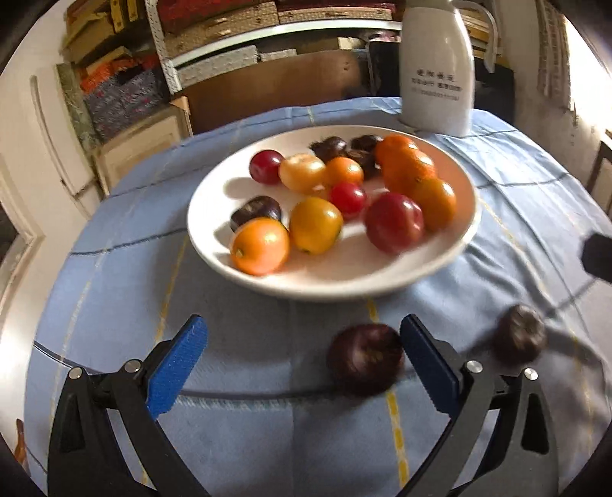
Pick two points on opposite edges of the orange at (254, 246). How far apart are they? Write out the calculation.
Actual span ~ 3.6 cm
Edges: (230, 246), (289, 246)
Apparent span = 289 - 230 = 59 px
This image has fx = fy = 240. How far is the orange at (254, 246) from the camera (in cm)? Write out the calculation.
Distance from the camera = focal length * actual span / apparent span = 240 * 3.6 / 59 = 14.6 cm
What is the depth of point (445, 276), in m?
0.14
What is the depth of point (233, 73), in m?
0.81
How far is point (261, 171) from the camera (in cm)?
22.4
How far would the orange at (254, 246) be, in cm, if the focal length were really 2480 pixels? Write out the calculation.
Distance from the camera = focal length * actual span / apparent span = 2480 * 3.6 / 59 = 151.3 cm
